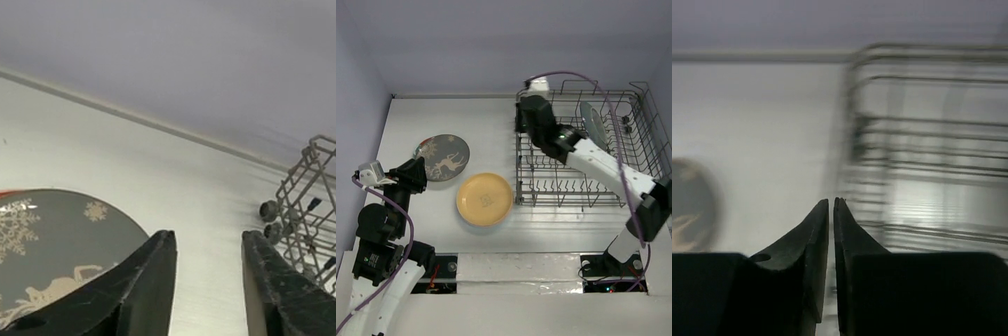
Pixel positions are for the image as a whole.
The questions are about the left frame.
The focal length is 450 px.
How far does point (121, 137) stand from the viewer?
2.298 feet

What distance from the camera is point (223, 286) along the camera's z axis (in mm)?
565

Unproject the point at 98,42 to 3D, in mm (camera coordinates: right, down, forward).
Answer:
(-101, -187, 698)

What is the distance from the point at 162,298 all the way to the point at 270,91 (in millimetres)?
676

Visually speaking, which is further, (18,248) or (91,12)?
(91,12)

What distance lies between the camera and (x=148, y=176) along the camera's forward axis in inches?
26.01

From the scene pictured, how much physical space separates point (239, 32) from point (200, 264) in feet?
1.17

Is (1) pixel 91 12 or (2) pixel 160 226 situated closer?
(2) pixel 160 226

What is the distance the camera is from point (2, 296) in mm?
425

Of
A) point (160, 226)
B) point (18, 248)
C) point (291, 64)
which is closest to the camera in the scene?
point (18, 248)

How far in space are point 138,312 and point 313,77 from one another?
714mm

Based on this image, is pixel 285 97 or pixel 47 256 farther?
pixel 285 97

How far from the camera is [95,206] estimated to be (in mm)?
528

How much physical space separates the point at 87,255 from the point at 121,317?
426mm

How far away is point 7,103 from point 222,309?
40.7cm

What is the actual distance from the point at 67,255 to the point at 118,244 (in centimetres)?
5.7

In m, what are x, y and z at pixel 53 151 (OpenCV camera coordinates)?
(-0.151, -0.021, 0.623)

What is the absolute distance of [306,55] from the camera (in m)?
0.71

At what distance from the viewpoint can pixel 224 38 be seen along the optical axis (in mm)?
691

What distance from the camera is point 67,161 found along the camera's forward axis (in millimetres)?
618

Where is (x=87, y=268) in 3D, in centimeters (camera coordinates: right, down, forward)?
(-8.4, 10.7, 48.0)

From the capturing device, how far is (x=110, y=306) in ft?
0.27

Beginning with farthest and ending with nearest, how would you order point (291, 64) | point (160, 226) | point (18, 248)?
point (291, 64) → point (160, 226) → point (18, 248)
